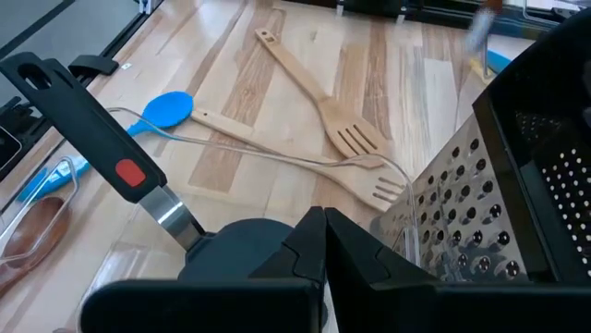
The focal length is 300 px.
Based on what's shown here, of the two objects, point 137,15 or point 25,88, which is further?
point 137,15

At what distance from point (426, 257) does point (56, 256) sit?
1.014 feet

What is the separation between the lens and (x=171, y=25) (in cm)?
48.1

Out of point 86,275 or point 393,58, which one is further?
point 393,58

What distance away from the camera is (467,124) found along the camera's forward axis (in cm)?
16.7

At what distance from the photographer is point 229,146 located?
351 millimetres

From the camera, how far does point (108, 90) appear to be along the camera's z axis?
1.282 feet

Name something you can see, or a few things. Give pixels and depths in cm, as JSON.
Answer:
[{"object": "black turner", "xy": [101, 139], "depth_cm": 20.0}]

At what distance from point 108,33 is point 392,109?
44.2 centimetres

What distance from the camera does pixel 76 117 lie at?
0.195 meters

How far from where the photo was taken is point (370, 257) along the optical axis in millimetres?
67

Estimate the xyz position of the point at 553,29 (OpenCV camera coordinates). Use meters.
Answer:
(0.106, -0.057, 0.123)

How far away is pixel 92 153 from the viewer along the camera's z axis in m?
0.197

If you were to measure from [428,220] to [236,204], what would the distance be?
187 mm

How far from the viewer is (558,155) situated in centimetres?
11.5

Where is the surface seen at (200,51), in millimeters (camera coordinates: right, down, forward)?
(-142, -173, 447)

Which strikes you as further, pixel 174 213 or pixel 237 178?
pixel 237 178

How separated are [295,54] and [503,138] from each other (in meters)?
0.368
